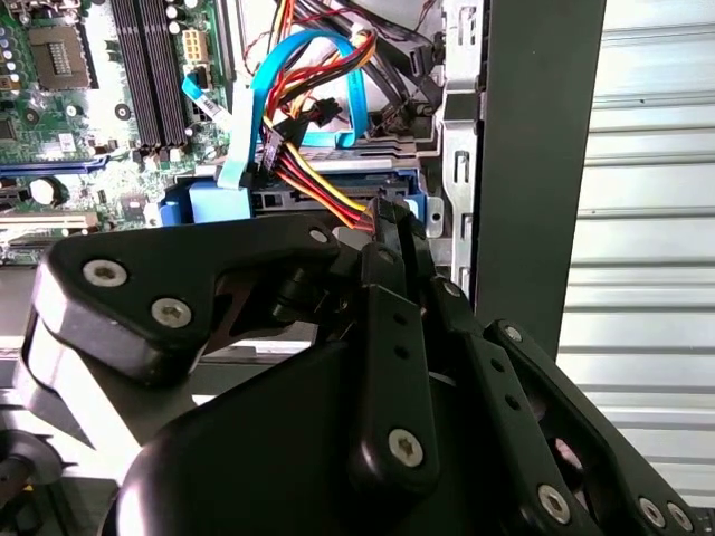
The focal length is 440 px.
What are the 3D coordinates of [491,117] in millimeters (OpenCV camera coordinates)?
(46, -51, 151)

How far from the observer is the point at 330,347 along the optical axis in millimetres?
89

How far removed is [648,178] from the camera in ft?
1.038

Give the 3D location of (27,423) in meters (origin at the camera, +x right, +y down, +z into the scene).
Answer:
(-0.361, 0.174, 0.480)

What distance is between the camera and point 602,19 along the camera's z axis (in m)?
0.137

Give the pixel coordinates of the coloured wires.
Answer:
(318, 184)

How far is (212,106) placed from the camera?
263mm

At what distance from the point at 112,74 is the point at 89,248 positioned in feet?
0.984

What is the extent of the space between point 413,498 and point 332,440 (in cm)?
1.5

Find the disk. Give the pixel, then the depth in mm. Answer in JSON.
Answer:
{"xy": [296, 202], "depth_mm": 191}

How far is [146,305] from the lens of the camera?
0.070 metres

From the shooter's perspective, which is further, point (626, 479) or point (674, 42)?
point (674, 42)

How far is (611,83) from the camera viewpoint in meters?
0.296

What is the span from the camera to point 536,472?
71mm

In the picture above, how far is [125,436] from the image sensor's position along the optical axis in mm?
63

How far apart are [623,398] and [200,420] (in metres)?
0.429

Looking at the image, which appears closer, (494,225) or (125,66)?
(494,225)

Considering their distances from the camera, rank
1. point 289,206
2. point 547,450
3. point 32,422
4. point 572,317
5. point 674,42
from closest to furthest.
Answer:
point 547,450 < point 289,206 < point 674,42 < point 572,317 < point 32,422

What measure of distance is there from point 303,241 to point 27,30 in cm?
33.1
